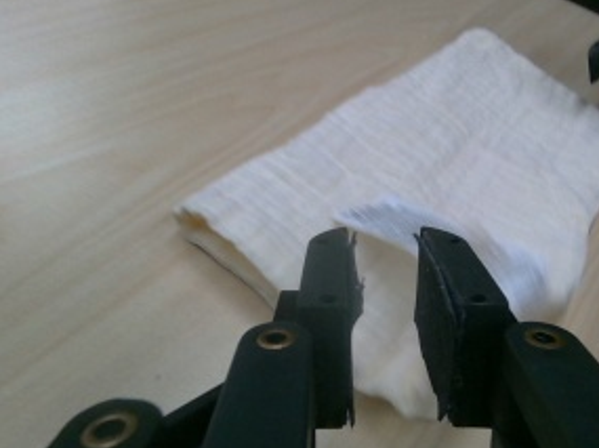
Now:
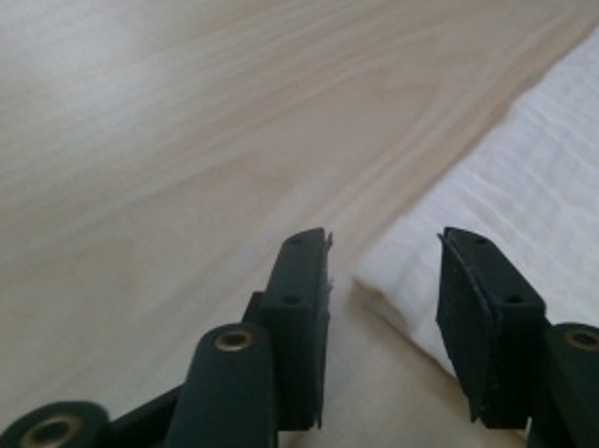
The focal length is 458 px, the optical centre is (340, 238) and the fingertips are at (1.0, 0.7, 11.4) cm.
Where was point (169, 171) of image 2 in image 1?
[45, 160]
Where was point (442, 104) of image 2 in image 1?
[273, 116]
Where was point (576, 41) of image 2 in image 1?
[388, 72]
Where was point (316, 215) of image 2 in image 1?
[160, 191]
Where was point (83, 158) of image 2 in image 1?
out of view
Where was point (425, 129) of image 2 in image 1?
[257, 133]
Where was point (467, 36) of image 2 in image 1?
[303, 71]
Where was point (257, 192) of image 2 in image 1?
[116, 175]
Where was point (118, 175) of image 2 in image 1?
[1, 162]
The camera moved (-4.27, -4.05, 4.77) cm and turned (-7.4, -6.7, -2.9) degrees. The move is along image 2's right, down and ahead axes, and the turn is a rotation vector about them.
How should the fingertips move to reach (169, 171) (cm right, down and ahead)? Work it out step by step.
Same point in image 1: (45, 160)
Lens distortion: small
Corrected for the turn = (45, 160) rotated by (7.4, 6.7, 2.9) degrees = (113, 91)
Parallax in y = 91 - 171 = -80 px
Pixels from centre = 91 - 238 = -147 px
Depth = (focal length * move down - pixels from centre * move ahead) / parallax = (458 * (-4.05) - (-147) * 4.77) / (-80) = (-1854.9 - (-701.19)) / (-80) = -1153.71 / (-80) = 14.4 cm
Right of the camera = (x - centre x) * depth / focal length = (169 - 340) * 14.4 / 458 = -5.4 cm
Down from the camera = (y - centre y) * depth / focal length = (171 - 238) * 14.4 / 458 = -2.1 cm
From the fingertips = (right, down, depth) - fingertips = (-5.4, -2.1, 14.4) - (1.0, 0.7, 11.4) = (-6.4, -2.8, 3.0) cm
Would closing now pinch that exact spot? no
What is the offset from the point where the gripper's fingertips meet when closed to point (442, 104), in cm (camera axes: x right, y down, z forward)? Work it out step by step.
Same point in image 1: (273, 116)
Lens distortion: small
Corrected for the turn = (273, 116) rotated by (7.4, 6.7, 2.9) degrees = (333, 49)
Parallax in x = 333 - 442 = -109 px
Pixels from centre = 333 - 340 = -7 px
Depth = (focal length * move right - pixels from centre * move ahead) / parallax = (458 * (-4.27) - (-7) * 4.77) / (-109) = (-1955.66 - (-33.39)) / (-109) = -1922.27 / (-109) = 17.6 cm
Right of the camera = (x - centre x) * depth / focal length = (442 - 340) * 17.6 / 458 = 3.9 cm
Down from the camera = (y - centre y) * depth / focal length = (104 - 238) * 17.6 / 458 = -5.1 cm
From the fingertips = (right, down, depth) - fingertips = (3.9, -5.1, 17.6) - (1.0, 0.7, 11.4) = (2.9, -5.8, 6.2) cm
Would closing now pinch that exact spot? no
